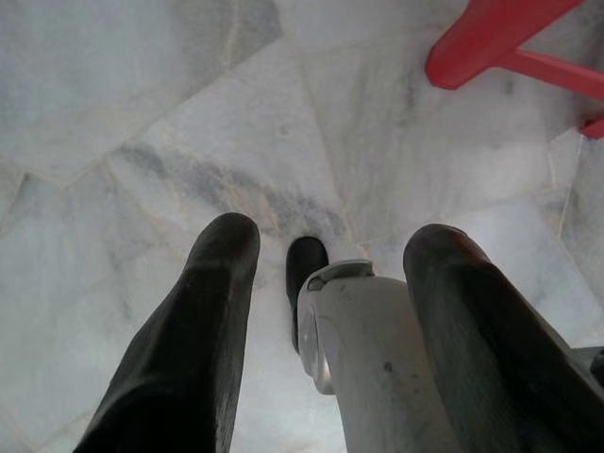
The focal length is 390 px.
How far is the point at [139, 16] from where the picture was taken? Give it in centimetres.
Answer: 63.7 cm
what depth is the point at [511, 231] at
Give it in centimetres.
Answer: 67.0 cm
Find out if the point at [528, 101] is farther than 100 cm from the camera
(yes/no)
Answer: no
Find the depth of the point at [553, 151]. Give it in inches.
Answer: 26.4 in
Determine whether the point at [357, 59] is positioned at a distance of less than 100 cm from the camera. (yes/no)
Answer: yes
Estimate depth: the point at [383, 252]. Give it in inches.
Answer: 25.9 in
